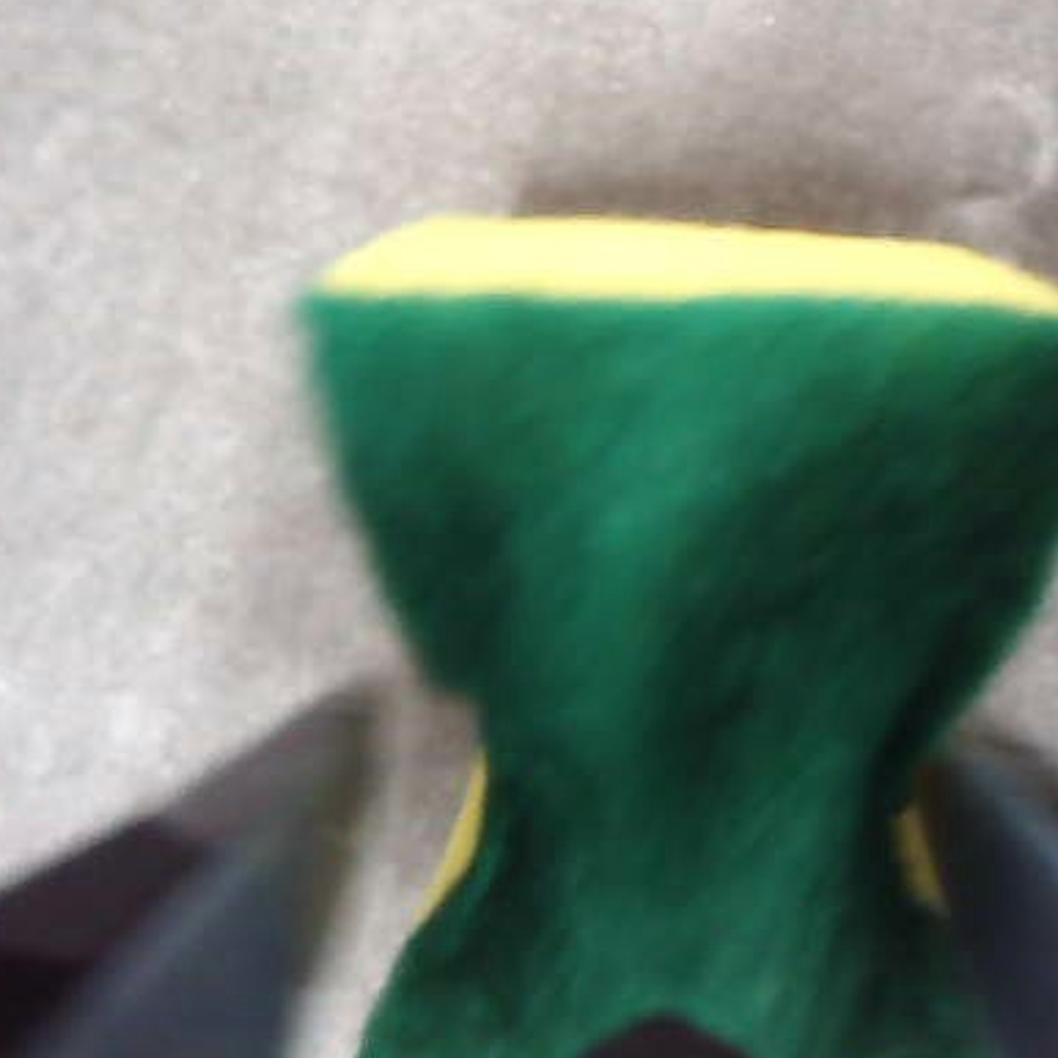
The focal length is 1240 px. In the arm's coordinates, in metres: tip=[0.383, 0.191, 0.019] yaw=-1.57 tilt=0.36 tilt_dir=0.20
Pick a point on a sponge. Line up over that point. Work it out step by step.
Sponge: pixel (715, 501)
Where the gripper would land: (641, 703)
Error right in the picture ≈ 0.008 m
Error up in the picture ≈ 0.023 m
Picture right, in the arm's axes = (cos(yaw), sin(yaw)) = (cos(-1.57), sin(-1.57)) = (0.001, -1.000)
Picture up, in the arm's axes = (-sin(yaw), cos(yaw)) = (1.000, 0.001)
Move = error right × picture right + error up × picture up = 0.008 × (0.001, -1.000) + 0.023 × (1.000, 0.001) = (0.023, -0.008) m
Goal = tip + move = (0.383, 0.191) + (0.023, -0.008) = (0.406, 0.183) m
Length of the move = √(0.023² + (-0.008)²) = 0.024 m
Already lined up (within 0.02 m)? 0.024 ≥ 0.02, so no
